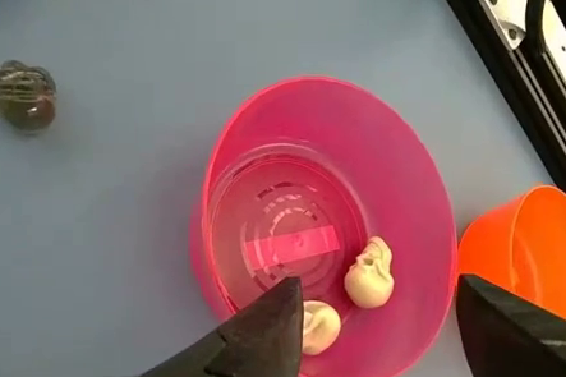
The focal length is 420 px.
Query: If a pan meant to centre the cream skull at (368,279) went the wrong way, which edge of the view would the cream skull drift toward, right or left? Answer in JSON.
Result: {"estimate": "right"}
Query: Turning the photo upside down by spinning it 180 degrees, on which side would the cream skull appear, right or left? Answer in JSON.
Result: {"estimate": "left"}
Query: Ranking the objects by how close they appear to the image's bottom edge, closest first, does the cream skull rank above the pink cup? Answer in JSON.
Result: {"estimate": "yes"}
